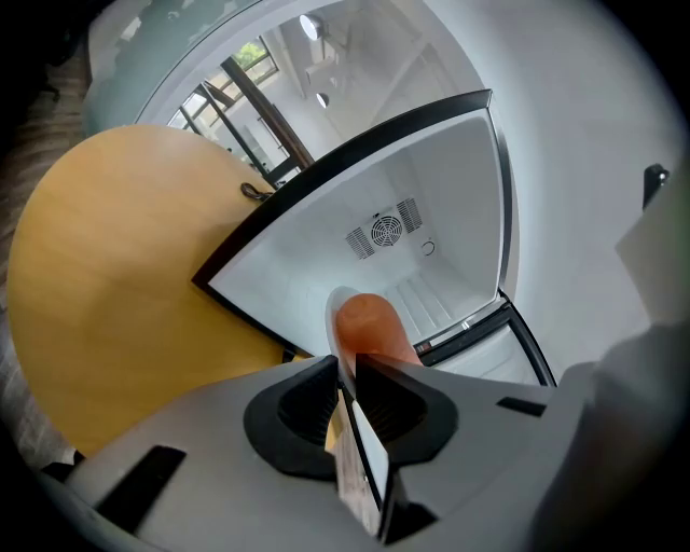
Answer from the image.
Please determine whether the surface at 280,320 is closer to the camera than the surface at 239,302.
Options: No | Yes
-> No
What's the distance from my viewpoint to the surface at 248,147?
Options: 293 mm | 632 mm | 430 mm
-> 632 mm
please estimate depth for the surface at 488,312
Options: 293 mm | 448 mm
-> 293 mm
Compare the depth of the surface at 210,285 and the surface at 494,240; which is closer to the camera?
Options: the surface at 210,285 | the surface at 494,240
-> the surface at 210,285
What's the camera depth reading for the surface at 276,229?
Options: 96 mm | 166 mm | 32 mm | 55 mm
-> 166 mm
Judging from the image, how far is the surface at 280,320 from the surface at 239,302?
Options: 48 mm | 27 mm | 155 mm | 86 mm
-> 86 mm
